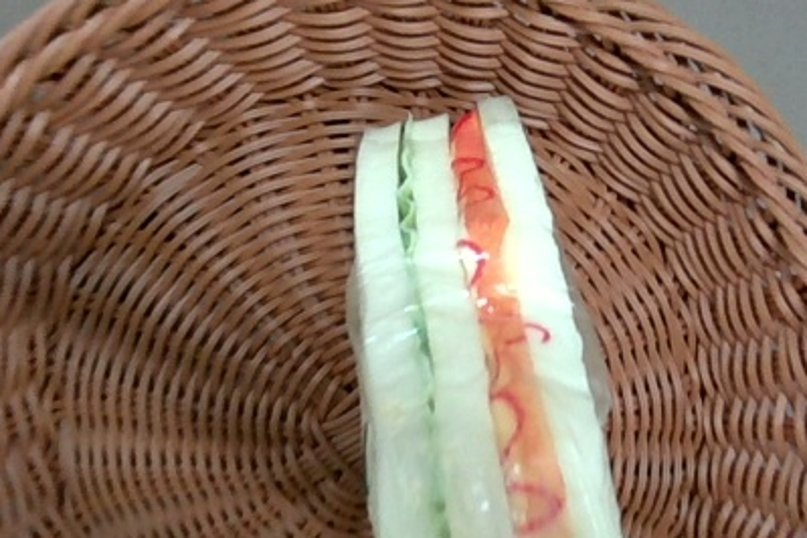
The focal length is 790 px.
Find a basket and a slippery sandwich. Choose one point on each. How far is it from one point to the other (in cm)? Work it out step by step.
Basket: pixel (94, 391), depth ≈ 25.5 cm
Slippery sandwich: pixel (494, 504), depth ≈ 15.4 cm
Offset in the image plane ≈ 12.9 cm
Depth offset = 25.5 − 15.4 = 10.1 cm
Straight-line distance = √(offset in the image plane² + depth offset²) = √(12.9² + 10.1²) = 16.4 cm
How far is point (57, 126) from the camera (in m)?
0.21
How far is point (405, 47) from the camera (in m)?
0.23
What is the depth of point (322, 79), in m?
0.24
